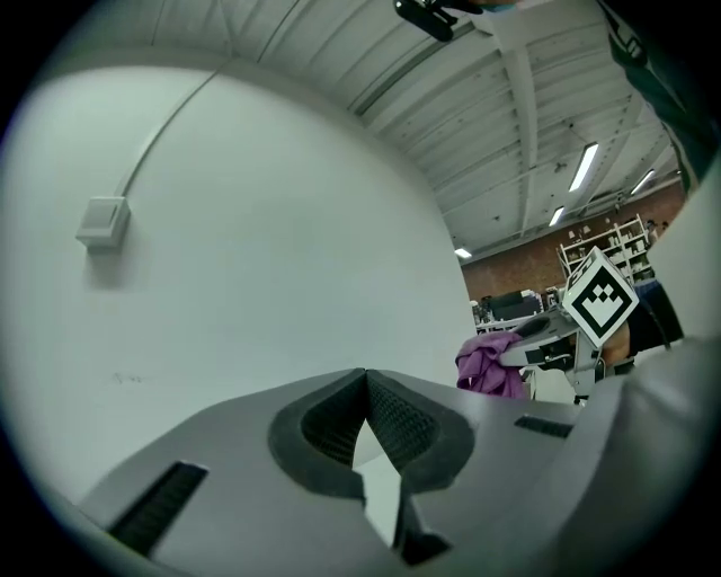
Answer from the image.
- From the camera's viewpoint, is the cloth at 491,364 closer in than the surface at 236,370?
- Yep
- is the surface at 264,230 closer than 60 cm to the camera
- Yep
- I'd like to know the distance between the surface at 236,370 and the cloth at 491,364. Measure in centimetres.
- Around 41.8 cm
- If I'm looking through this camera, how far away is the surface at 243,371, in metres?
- Around 0.257 m
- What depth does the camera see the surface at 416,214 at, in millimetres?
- Around 1073 mm
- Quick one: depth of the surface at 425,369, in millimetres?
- Around 653 mm
